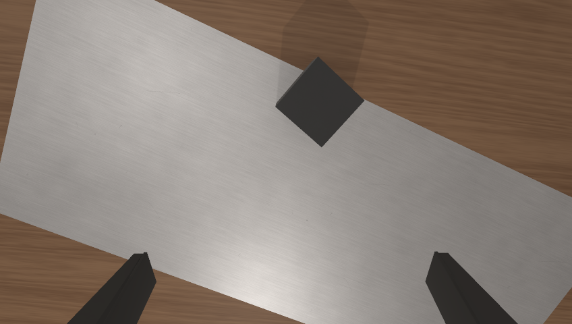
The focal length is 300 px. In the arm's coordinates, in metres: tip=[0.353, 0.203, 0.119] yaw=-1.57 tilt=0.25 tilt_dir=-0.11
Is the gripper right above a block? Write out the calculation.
Block: at (319, 102)
Where the gripper would land: (283, 143)
Offset right in the image ≈ 0.026 m
Offset up in the image ≈ 0.038 m
Image right, in the arm's axes = (cos(yaw), sin(yaw)) = (cos(-1.57), sin(-1.57)) = (0.001, -1.000)
Image up, in the arm's axes = (-sin(yaw), cos(yaw)) = (1.000, 0.001)
Move = offset right * image right + offset up * image up = 0.026 * (0.001, -1.000) + 0.038 * (1.000, 0.001) = (0.038, -0.026) m
New position = tip + move = (0.353, 0.203) + (0.038, -0.026) = (0.391, 0.177) m
Length of the move = sqrt(0.038^2 + (-0.026)^2) = 0.046 m
Lined up (within 0.02 m)? 0.046 >= 0.02, so no
